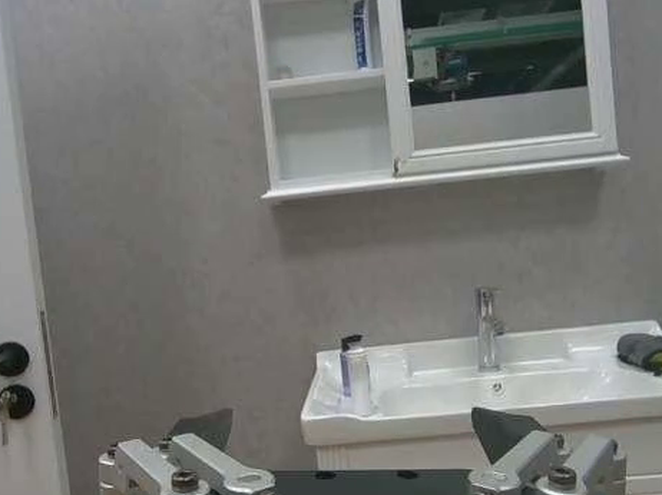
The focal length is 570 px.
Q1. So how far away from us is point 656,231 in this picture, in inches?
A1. Approximately 51.8 in.

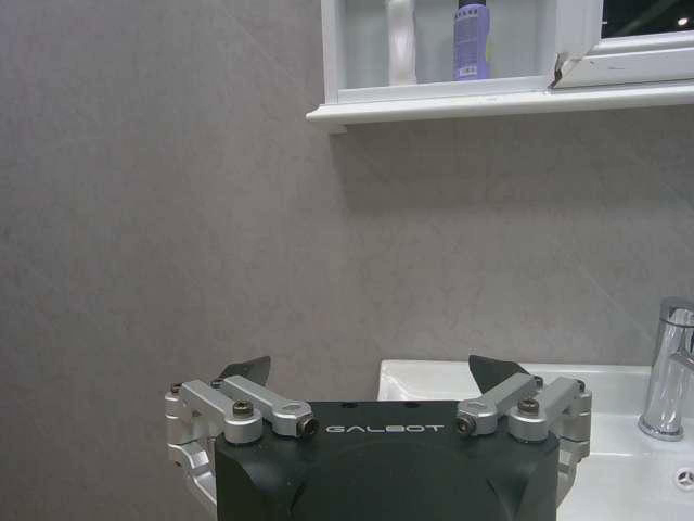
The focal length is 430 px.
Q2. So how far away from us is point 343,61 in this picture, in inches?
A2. Approximately 23.0 in.

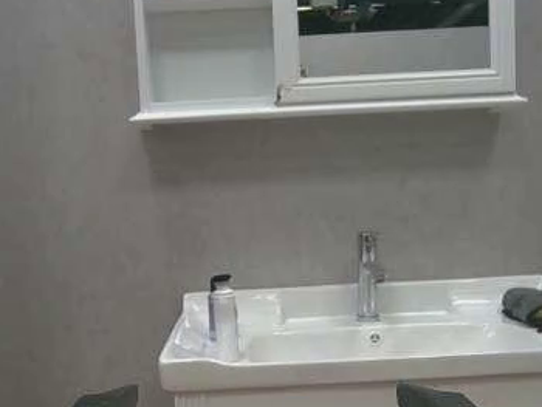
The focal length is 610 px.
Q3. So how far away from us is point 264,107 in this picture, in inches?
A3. Approximately 48.1 in.

